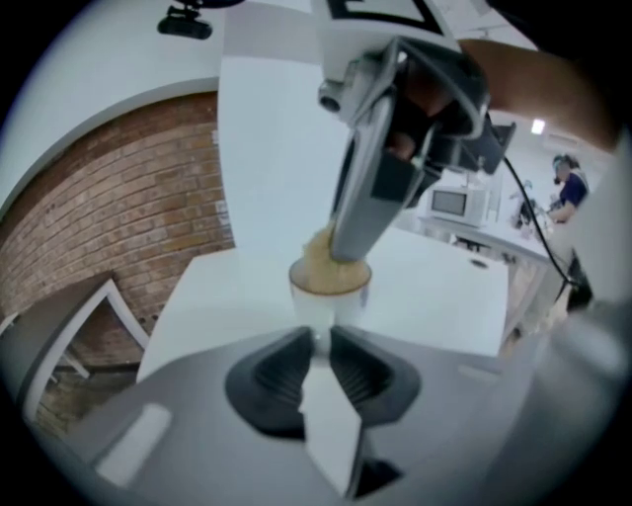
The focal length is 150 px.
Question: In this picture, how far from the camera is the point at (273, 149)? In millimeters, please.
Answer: About 417 mm.

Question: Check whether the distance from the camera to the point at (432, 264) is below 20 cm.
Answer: no

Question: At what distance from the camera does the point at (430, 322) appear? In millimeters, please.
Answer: The camera is 174 mm from the point at (430, 322).

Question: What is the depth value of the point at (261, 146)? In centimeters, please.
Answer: It's roughly 39.8 cm from the lens.

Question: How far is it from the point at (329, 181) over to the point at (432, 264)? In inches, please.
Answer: Looks like 17.9 in.

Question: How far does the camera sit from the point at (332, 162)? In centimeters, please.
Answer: 52.2 cm from the camera.

